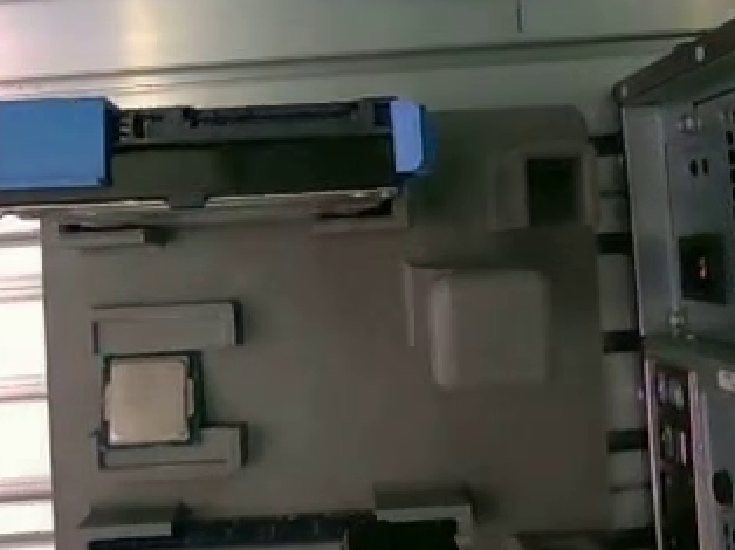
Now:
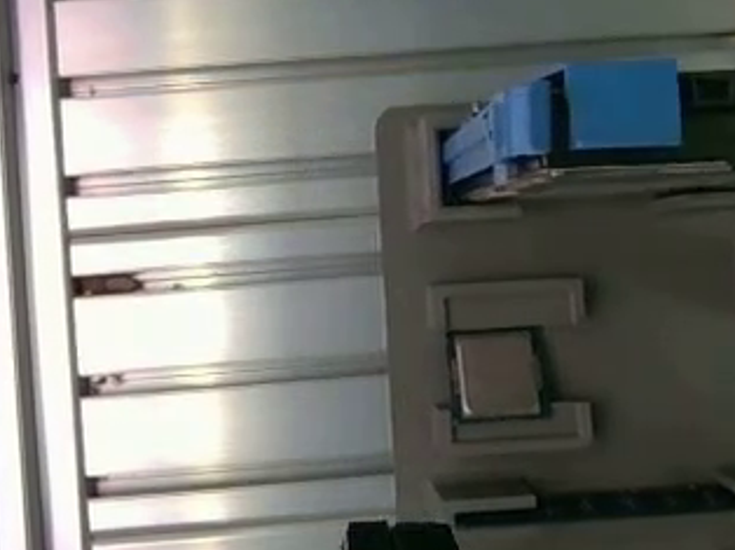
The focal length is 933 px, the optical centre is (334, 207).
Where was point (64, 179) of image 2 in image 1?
out of view
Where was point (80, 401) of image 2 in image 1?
out of view
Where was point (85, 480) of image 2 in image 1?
out of view
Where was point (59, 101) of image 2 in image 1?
out of view
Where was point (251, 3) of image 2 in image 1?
out of view
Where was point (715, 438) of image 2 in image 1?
[378, 465]
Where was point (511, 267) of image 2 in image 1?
[170, 291]
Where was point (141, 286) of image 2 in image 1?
out of view
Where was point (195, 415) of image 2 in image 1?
out of view
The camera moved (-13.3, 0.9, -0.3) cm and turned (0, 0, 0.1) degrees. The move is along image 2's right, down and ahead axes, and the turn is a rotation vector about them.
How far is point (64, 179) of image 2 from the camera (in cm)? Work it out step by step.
In image 1: out of view, so can't triangulate
Depth ≈ 37.3 cm
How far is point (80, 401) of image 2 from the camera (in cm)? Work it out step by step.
In image 1: out of view, so can't triangulate
Depth ≈ 36.9 cm
